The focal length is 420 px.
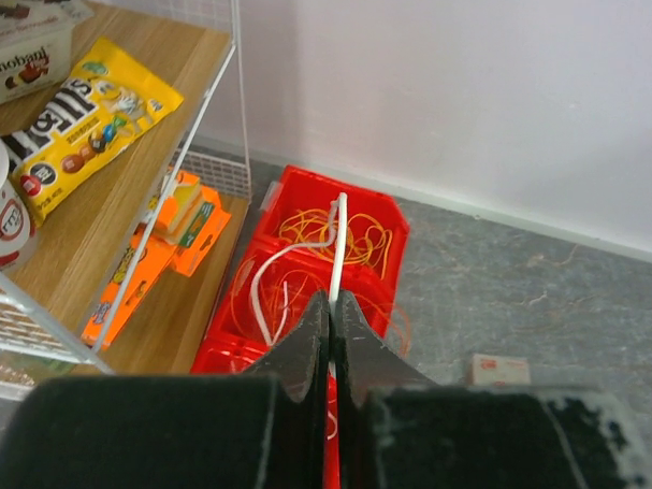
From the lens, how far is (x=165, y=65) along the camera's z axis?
0.34 m

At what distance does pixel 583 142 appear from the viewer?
0.53 m

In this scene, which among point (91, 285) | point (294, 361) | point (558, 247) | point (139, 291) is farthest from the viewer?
point (558, 247)

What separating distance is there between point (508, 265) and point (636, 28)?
1.030ft

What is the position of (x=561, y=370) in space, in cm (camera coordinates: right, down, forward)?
(30.1, 16.1, 52.4)

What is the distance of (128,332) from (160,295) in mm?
53

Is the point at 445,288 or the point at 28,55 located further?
the point at 445,288

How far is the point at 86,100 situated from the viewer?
10.66 inches

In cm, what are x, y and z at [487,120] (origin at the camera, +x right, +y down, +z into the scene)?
(20.8, -15.9, 53.6)

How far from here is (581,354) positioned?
1.773 ft

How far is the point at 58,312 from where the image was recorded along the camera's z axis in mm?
234

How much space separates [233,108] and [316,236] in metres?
0.23

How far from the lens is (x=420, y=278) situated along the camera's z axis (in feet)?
1.86

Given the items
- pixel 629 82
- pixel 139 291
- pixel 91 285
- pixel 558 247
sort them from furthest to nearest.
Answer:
pixel 558 247
pixel 629 82
pixel 139 291
pixel 91 285

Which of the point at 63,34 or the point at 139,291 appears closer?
the point at 63,34

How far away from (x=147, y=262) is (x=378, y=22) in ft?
1.15

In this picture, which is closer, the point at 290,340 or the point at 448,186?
the point at 290,340

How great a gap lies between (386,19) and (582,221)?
0.44 meters

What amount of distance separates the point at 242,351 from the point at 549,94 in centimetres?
45.3

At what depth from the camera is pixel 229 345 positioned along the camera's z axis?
407 mm

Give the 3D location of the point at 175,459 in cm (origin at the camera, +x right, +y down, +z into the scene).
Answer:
(-1.2, 1.6, 3.2)

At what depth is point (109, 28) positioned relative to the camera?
1.172 feet

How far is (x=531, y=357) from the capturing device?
528 millimetres
